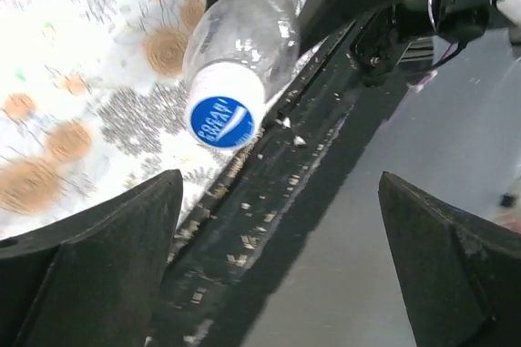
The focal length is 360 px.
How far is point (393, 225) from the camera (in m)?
0.132
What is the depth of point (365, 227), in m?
0.473
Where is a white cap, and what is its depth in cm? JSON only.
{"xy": [225, 111], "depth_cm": 13.6}
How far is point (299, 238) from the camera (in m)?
0.406
